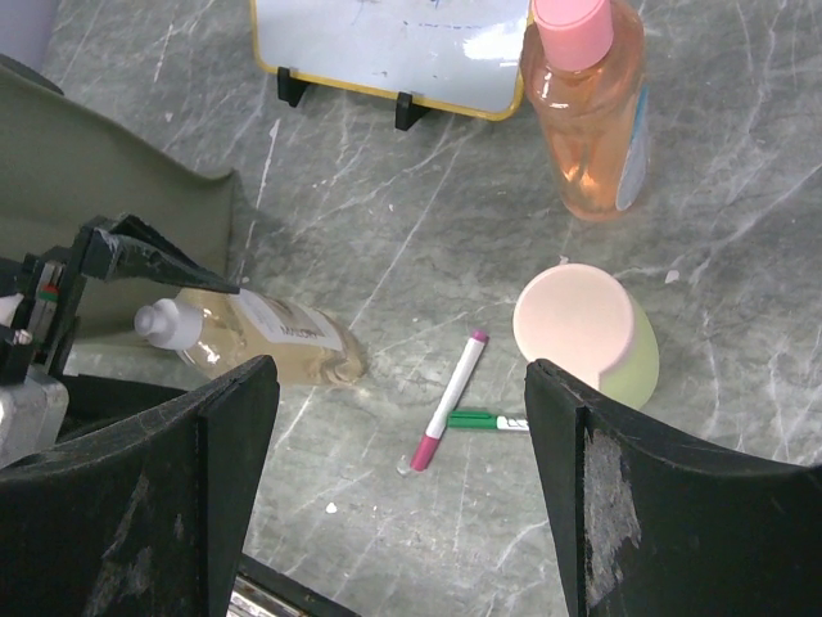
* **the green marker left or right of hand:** right
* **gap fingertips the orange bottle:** 0.16 m
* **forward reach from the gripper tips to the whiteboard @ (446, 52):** 0.34 m
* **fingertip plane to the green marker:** 0.10 m
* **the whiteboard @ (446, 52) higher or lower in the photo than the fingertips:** higher
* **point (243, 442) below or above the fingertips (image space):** below
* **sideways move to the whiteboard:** 0.02 m right
